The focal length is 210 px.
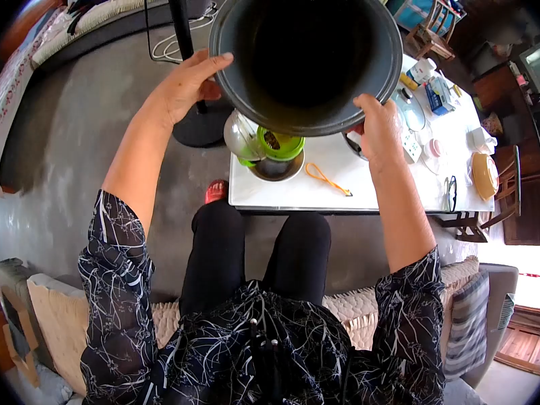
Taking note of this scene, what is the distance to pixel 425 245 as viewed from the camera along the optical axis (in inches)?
8.76

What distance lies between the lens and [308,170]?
0.49 metres

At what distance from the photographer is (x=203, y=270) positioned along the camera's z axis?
0.44 m

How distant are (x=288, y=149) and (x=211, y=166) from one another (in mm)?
655

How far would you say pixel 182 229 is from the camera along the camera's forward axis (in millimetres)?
890

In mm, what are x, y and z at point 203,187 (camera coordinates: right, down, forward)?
(-297, -66, 897)

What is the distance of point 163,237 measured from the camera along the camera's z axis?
2.892 feet

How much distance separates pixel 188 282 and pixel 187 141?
68.9 centimetres

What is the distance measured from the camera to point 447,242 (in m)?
1.07

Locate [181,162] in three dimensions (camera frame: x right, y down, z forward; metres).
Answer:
(-0.413, -0.187, 0.894)

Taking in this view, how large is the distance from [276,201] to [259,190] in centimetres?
4.5

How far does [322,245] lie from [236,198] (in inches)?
8.87

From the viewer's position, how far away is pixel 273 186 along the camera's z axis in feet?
1.58

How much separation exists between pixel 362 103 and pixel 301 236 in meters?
0.31

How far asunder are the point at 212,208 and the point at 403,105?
0.69 meters

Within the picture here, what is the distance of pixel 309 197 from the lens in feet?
1.59

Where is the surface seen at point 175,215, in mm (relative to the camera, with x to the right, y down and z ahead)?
(-433, 57, 885)

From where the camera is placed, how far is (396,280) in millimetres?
268
